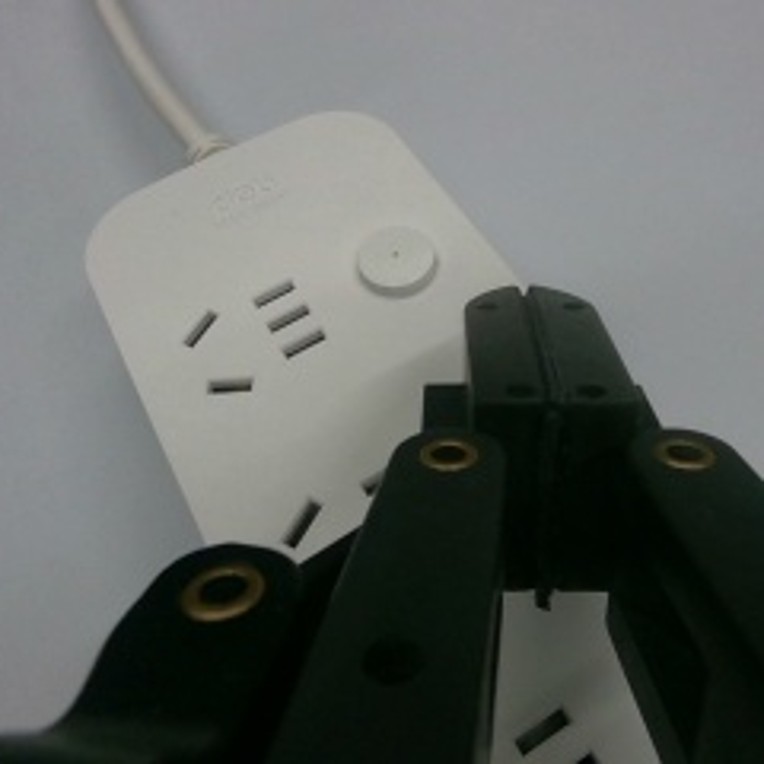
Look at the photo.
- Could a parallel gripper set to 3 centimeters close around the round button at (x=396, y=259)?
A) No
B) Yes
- B) Yes
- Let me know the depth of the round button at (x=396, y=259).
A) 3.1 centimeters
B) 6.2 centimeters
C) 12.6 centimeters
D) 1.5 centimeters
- C) 12.6 centimeters
